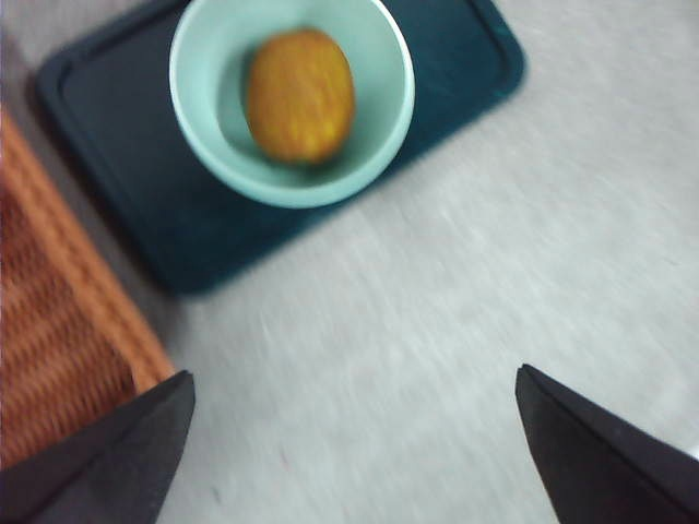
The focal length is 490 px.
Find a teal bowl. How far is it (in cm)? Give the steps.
Position in the image: (209, 66)
Edge pixels: (173, 104), (413, 104)
Apparent size = 413 - 173 = 240 px
Physical size ≈ 12.0 cm
Depth = focal length × physical size / apparent size = 490 × 12.0 / 240 = 24.5 cm
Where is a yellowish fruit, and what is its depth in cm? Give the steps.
Position in the image: (300, 97)
Edge pixels: (296, 161), (306, 29)
Apparent size = √((306 - 296)² + (161 - 29)²) = 132 px
Physical size ≈ 7.3 cm
Depth = focal length × physical size / apparent size = 490 × 7.3 / 132 = 27.1 cm
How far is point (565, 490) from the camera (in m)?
0.099
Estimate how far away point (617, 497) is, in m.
0.083
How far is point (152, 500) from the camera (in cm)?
10.3
